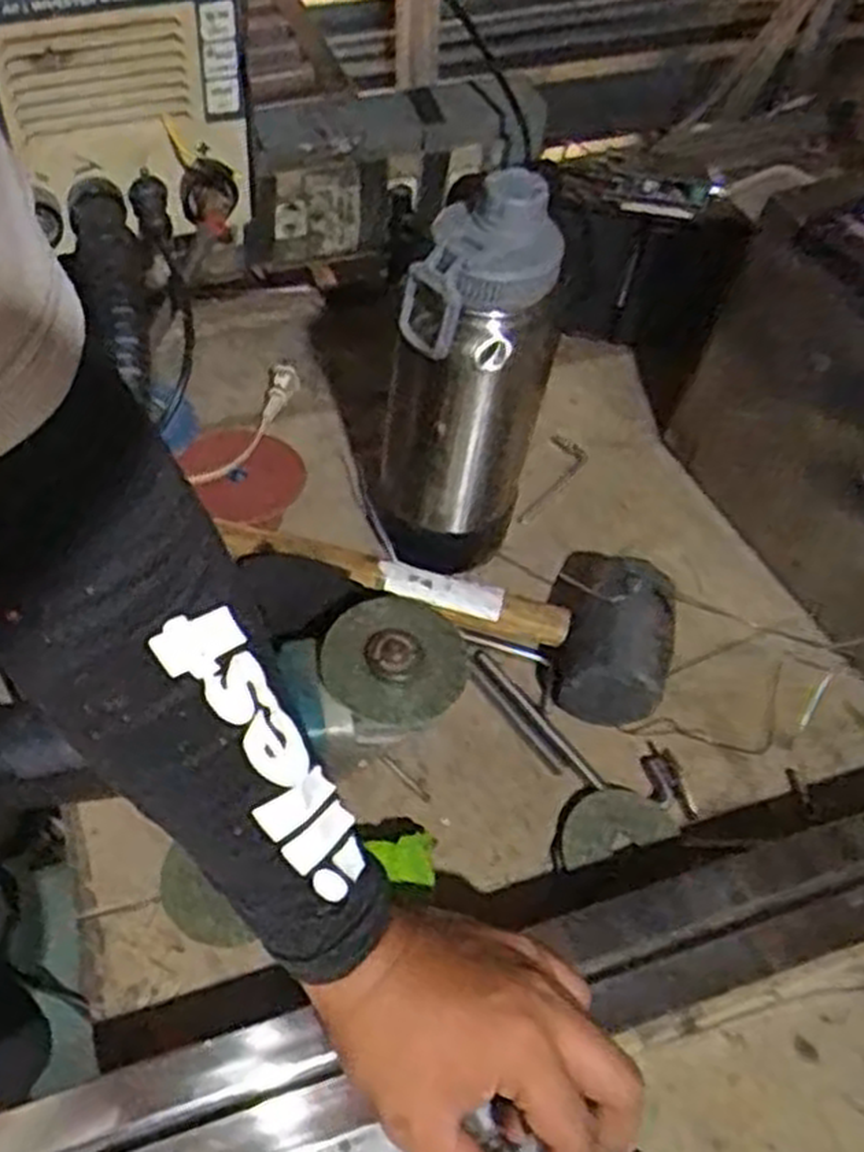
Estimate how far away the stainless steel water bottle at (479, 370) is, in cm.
55.2
